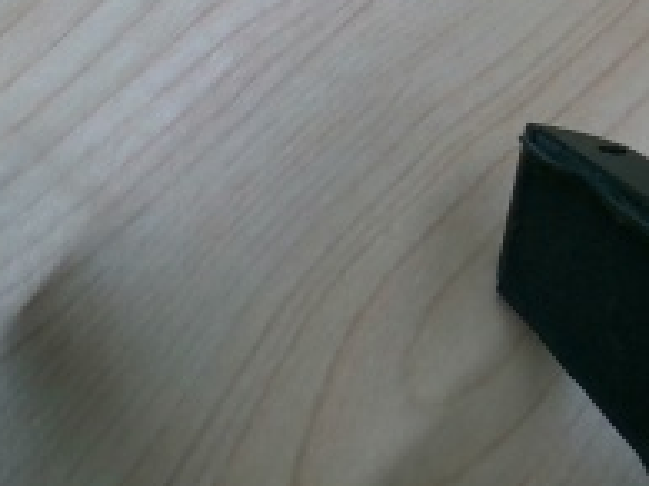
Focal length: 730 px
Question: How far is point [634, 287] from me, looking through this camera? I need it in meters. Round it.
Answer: approximately 0.08 meters

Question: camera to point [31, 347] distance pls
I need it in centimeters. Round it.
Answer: approximately 10 centimeters

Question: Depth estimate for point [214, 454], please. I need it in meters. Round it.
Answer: approximately 0.10 meters

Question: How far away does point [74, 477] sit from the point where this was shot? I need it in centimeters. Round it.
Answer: approximately 10 centimeters

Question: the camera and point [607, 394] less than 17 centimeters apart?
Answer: yes

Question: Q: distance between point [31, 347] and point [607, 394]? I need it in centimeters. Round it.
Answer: approximately 7 centimeters

